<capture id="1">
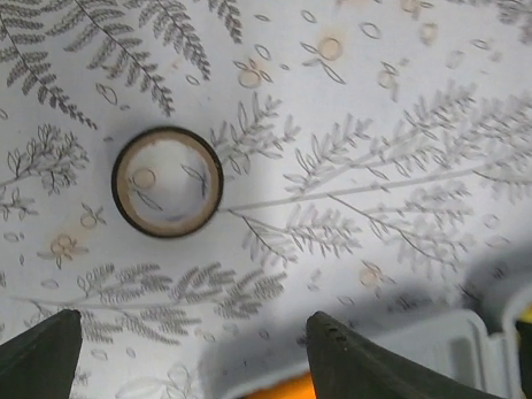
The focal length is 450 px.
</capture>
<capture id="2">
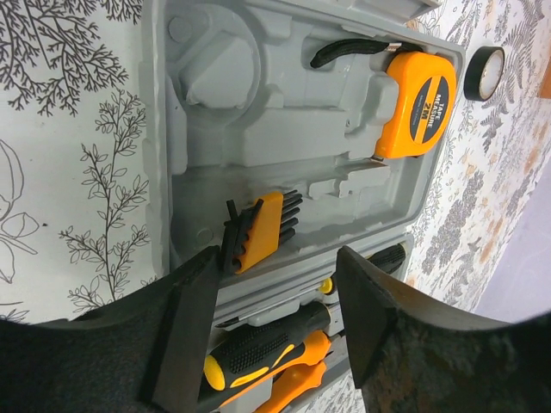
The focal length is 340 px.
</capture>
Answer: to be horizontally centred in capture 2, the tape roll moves left.
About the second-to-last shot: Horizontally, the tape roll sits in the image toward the left.
